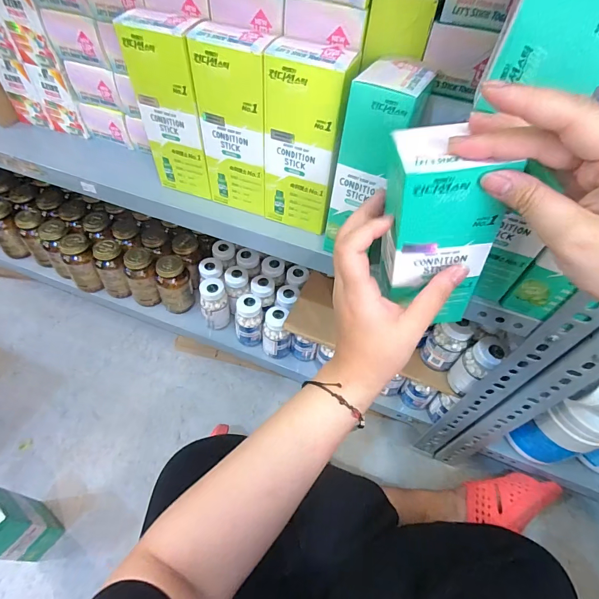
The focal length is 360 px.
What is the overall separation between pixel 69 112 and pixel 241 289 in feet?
1.17

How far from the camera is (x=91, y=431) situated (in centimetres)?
67.6

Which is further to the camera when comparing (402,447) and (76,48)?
(402,447)

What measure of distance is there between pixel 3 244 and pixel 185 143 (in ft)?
1.93

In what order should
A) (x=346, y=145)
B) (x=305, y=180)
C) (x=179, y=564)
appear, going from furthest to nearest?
(x=305, y=180), (x=346, y=145), (x=179, y=564)

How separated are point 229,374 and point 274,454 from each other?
1.606 feet

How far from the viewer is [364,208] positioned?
29.6 cm

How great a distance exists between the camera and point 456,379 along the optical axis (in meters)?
0.51

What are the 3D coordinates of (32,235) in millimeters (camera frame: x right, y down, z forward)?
(-502, -121, 680)

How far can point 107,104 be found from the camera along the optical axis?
0.46m

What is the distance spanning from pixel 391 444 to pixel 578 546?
0.34 meters

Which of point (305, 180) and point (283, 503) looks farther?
point (305, 180)

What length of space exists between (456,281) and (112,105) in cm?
46.1

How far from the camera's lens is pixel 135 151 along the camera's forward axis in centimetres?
50.6

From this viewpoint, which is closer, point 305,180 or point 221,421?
point 305,180

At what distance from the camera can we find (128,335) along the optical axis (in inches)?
31.76

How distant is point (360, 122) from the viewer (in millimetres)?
289

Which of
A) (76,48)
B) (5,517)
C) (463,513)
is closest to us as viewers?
(76,48)

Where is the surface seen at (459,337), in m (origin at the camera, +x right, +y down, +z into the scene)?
(0.213, 0.051, 0.480)

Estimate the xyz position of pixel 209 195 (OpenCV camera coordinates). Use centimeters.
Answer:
(-10.9, -12.5, 43.6)

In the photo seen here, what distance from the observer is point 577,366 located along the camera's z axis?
378 mm

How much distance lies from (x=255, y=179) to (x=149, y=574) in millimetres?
359

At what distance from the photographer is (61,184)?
48.6 cm
